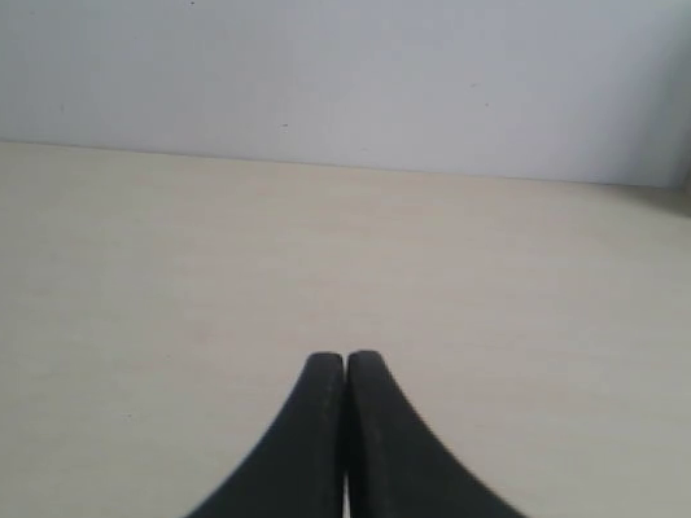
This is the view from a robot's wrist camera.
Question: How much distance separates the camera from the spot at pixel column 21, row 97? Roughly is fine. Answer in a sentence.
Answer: The range from the camera to the spot at pixel column 21, row 97 is 27in.

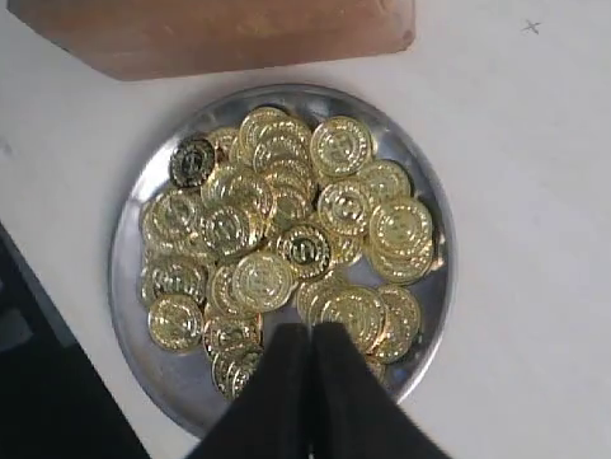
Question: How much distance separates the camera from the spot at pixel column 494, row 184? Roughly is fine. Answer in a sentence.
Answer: The range from the camera to the spot at pixel column 494, row 184 is 13in.

